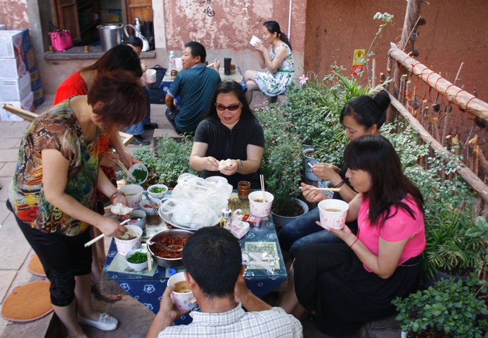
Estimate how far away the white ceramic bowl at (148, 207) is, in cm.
285.0
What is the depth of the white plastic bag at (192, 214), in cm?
260.0
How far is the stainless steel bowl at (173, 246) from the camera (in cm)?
228.3
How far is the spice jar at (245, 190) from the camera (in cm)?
300.8
